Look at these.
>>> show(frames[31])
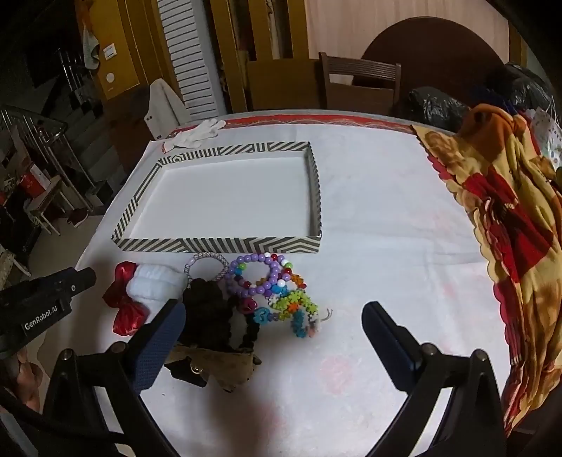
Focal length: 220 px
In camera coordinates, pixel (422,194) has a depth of 324 mm.
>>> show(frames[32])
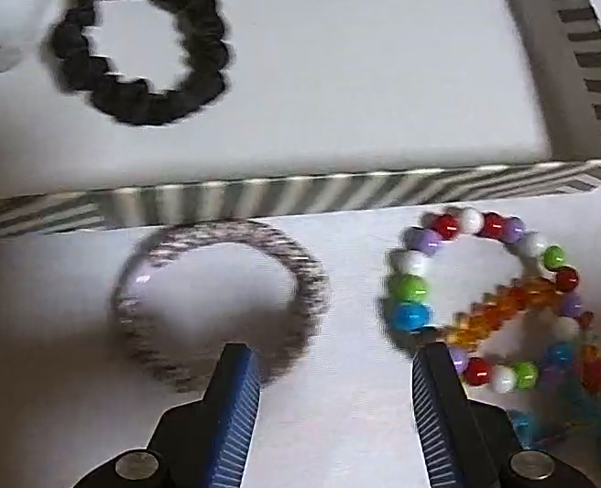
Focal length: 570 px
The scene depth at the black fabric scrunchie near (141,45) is 189 mm.
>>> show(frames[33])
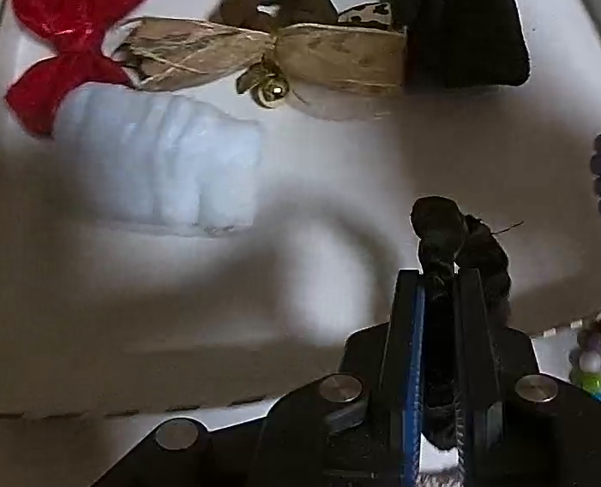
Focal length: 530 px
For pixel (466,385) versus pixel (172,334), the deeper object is pixel (172,334).
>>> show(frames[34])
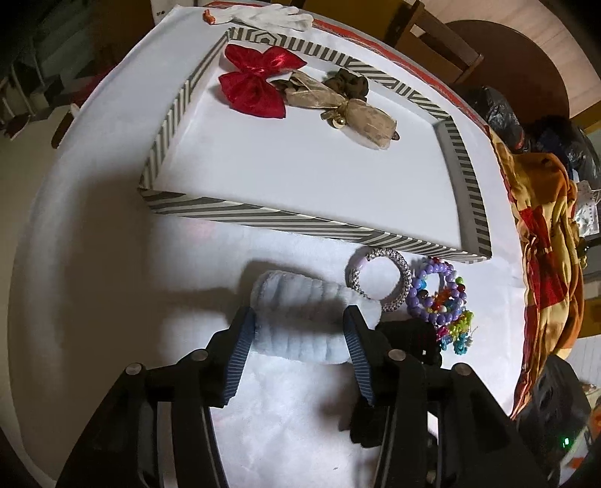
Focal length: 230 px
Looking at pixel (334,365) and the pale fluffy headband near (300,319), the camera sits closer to the pale fluffy headband near (300,319).
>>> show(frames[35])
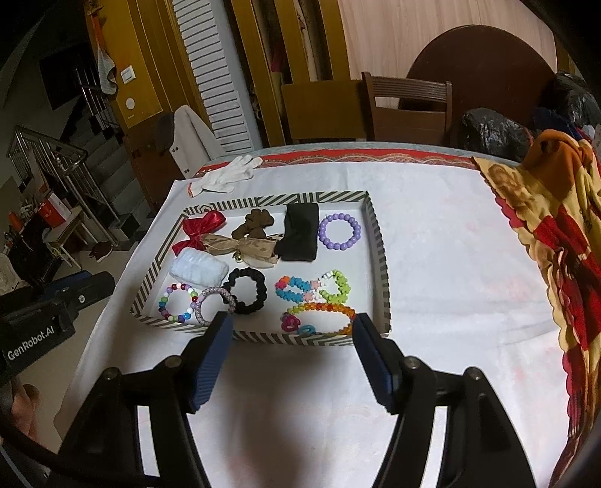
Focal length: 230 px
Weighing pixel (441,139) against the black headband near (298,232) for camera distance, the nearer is the black headband near (298,232).
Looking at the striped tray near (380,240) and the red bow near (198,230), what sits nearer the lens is the striped tray.
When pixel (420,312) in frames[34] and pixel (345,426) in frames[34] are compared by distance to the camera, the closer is pixel (345,426) in frames[34].
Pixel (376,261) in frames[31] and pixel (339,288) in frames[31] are 66 mm apart.
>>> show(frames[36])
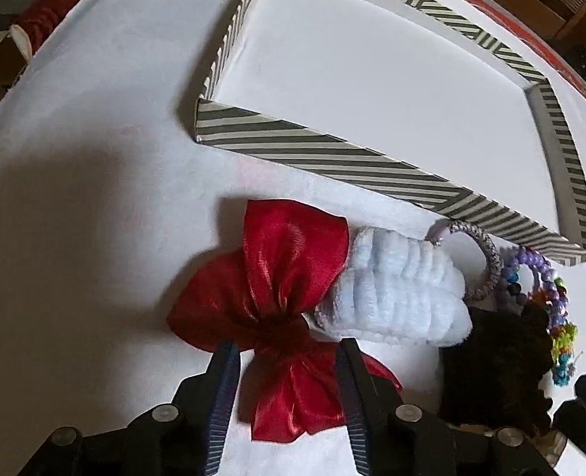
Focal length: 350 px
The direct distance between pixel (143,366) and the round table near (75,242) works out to 69 mm.
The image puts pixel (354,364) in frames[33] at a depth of 98 mm.
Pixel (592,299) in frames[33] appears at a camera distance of 203 mm.
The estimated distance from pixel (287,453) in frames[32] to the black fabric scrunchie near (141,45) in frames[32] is 147 mm.
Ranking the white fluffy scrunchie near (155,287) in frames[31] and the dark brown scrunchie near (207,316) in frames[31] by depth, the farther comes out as the white fluffy scrunchie.
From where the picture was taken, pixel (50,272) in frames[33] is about 204 mm away.
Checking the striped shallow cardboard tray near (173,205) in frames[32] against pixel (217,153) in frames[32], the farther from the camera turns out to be pixel (217,153) in frames[32].
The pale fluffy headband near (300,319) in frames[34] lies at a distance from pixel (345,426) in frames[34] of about 114 mm.
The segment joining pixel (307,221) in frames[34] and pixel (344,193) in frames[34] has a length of 68 mm.
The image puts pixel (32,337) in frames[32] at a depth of 156 mm.
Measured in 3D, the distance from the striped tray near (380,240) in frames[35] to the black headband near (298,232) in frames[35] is 107 mm.
